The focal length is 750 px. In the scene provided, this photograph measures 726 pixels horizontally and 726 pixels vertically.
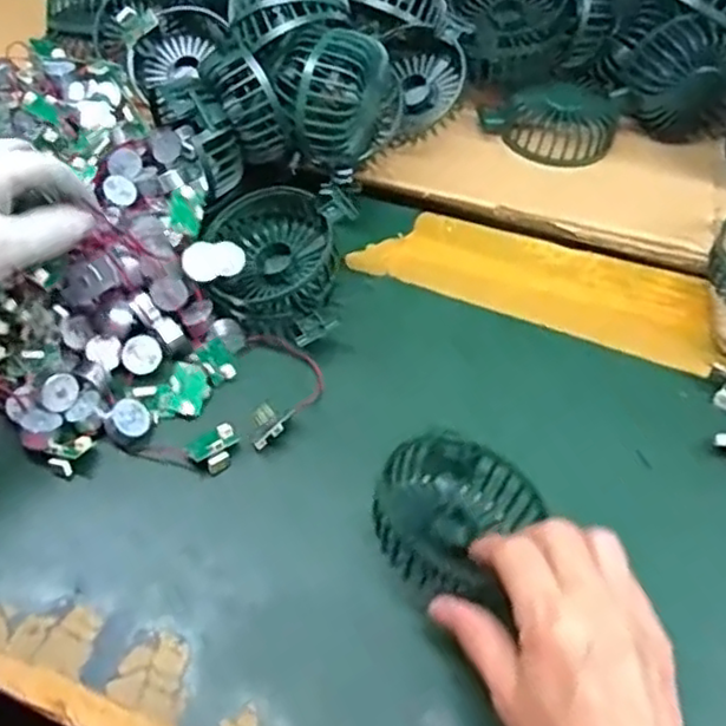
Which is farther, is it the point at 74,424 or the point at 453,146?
the point at 453,146

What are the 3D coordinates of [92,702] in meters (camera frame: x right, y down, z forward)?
(-0.132, 0.162, 0.375)

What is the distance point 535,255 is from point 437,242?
71mm

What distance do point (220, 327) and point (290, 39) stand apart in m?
0.208

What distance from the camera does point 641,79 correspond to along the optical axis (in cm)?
56.9

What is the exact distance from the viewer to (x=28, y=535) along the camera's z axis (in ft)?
1.462

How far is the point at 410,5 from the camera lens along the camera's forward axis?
1.843ft

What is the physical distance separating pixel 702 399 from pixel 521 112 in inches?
9.91

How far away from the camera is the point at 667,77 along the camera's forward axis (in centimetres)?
56.2

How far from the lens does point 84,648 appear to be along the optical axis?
0.390 m

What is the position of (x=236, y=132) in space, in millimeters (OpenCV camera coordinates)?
(-85, -156, 486)

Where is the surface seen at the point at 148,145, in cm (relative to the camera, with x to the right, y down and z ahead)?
(-15.5, -15.6, 51.3)

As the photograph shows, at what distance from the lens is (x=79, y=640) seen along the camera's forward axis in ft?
1.286

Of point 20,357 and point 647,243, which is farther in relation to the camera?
point 647,243

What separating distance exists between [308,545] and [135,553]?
0.103m

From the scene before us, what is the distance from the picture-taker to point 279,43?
19.54 inches

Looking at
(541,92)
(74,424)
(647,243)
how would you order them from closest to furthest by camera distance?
(74,424) < (647,243) < (541,92)

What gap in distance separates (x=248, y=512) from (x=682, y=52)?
449mm

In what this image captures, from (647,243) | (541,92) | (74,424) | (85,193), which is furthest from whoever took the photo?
(541,92)

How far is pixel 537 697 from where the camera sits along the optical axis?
1.055ft

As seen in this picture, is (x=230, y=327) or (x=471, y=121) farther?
(x=471, y=121)

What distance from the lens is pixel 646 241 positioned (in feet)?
1.742

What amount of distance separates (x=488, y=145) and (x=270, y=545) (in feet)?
1.120
